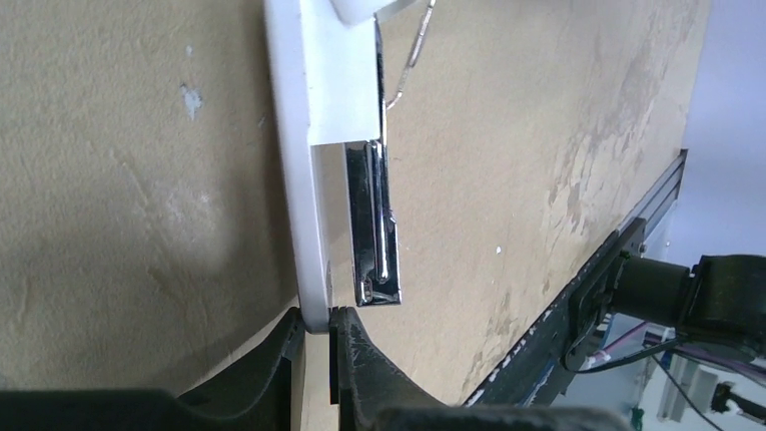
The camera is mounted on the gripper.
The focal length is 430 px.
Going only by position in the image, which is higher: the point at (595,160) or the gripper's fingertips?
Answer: The point at (595,160).
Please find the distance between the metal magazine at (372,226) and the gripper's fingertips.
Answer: 3.7 cm.
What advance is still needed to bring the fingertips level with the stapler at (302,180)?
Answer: 1.0 cm.
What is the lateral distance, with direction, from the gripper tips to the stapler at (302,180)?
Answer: Left: 0.4 cm.
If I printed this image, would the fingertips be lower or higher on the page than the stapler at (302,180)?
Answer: Lower.
